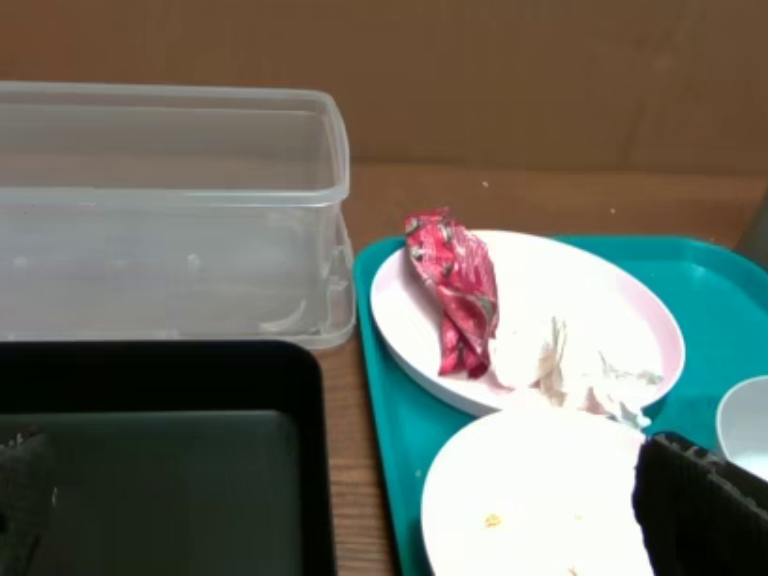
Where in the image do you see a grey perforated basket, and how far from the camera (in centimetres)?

not in the image

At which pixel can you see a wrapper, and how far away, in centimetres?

(455, 291), 37.3 cm

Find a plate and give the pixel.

(609, 323)

